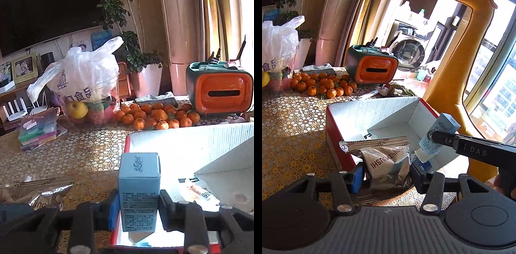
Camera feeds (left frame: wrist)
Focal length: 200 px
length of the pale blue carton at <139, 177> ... 6 centimeters
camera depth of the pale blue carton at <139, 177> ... 12 centimeters
